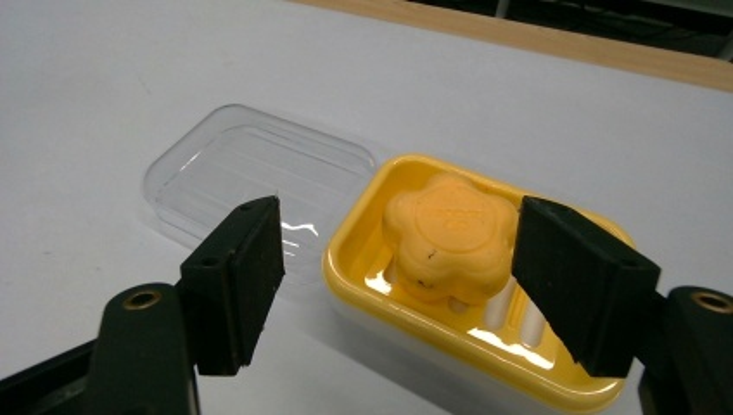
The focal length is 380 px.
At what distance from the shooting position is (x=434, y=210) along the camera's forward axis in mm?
172

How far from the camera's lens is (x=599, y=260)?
0.071 meters

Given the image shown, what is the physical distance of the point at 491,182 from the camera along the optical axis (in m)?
0.194

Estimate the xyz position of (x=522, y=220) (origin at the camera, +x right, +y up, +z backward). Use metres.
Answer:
(0.040, -0.003, -0.097)

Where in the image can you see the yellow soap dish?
(528, 363)

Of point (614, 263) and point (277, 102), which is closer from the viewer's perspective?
point (614, 263)

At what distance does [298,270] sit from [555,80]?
256 millimetres

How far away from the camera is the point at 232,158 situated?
262mm

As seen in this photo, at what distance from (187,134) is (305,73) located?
0.109 metres

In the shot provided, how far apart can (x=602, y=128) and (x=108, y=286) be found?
0.335 meters

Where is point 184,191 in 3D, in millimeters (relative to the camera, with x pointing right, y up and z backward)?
(-119, 11, -246)

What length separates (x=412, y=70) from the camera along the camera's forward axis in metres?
0.320

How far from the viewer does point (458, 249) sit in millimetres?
160

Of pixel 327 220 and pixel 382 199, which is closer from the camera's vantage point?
pixel 382 199

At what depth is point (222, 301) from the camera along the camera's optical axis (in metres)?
0.068

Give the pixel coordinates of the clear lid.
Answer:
(249, 178)

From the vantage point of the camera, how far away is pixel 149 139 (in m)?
0.276

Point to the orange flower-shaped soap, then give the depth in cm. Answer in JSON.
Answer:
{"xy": [446, 241], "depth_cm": 16.3}

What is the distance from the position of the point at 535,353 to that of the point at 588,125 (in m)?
0.184

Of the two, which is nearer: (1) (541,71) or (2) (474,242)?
(2) (474,242)
